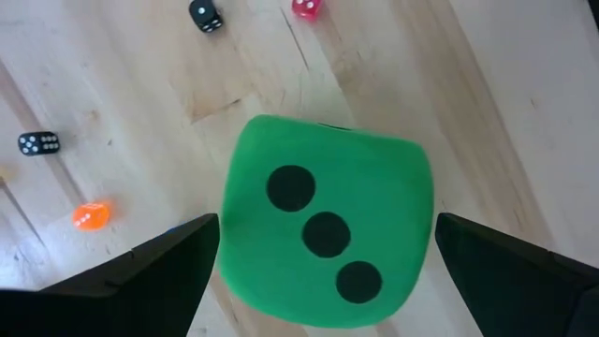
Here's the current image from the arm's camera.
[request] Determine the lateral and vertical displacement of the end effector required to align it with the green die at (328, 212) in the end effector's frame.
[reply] left 0.0 inches; up 0.2 inches
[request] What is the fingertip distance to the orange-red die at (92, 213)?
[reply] 6.2 inches
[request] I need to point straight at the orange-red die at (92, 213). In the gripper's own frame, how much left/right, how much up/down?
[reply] left 5.5 inches; down 1.3 inches
